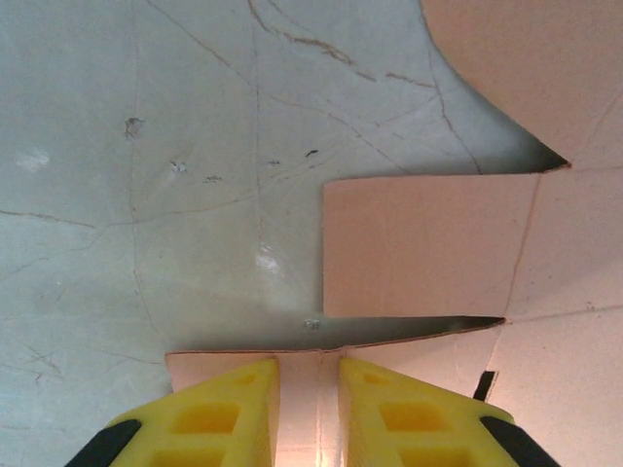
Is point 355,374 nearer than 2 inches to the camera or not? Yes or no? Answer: No.
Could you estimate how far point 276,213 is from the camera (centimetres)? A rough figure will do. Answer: Approx. 8 centimetres.
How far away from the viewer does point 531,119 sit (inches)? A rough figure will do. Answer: Approx. 3 inches.
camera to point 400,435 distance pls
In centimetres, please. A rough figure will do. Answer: Approx. 6 centimetres.
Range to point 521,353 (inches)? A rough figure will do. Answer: Approx. 4 inches.
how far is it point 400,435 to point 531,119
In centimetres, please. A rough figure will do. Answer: Approx. 6 centimetres.
